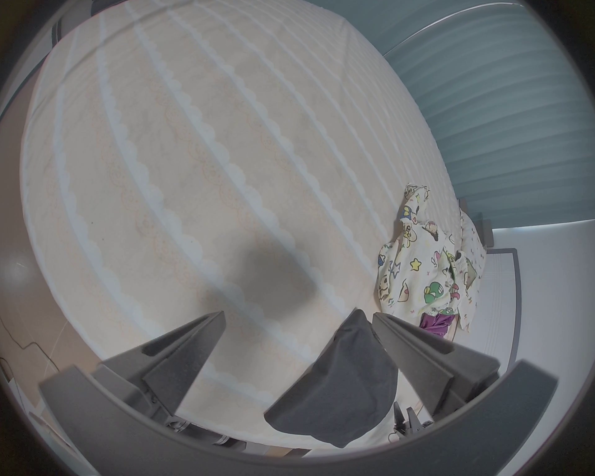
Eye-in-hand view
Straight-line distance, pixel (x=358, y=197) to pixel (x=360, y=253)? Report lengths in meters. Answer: 0.087 meters
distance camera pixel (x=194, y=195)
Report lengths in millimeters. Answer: 130 millimeters
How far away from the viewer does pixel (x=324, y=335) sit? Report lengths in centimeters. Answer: 19.2 centimeters
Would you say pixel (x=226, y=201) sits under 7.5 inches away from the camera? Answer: Yes
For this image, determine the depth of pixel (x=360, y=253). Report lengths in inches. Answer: 9.2 inches
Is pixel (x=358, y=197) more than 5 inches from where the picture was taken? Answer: Yes
